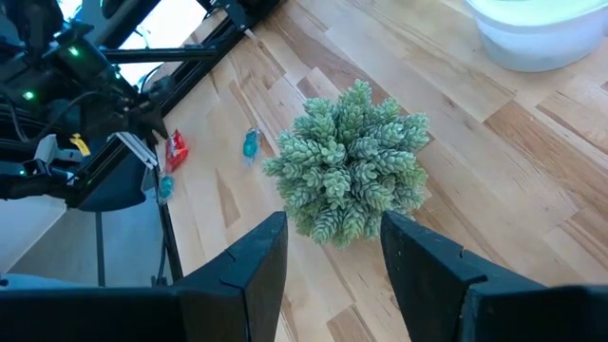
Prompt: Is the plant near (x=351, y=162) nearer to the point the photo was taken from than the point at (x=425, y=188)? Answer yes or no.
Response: Yes.

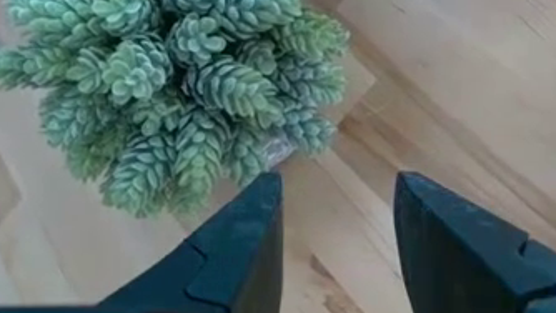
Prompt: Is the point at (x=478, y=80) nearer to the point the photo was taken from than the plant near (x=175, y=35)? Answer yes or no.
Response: No.

